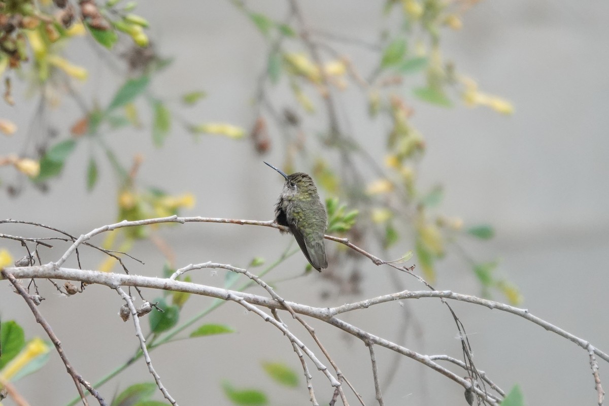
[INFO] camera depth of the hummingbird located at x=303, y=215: 66.2 cm
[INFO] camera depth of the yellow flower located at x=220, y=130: 83.2 cm
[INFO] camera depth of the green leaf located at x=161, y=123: 84.7 cm
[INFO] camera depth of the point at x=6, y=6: 56.9 cm
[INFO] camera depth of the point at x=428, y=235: 89.4 cm
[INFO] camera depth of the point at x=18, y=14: 57.5 cm
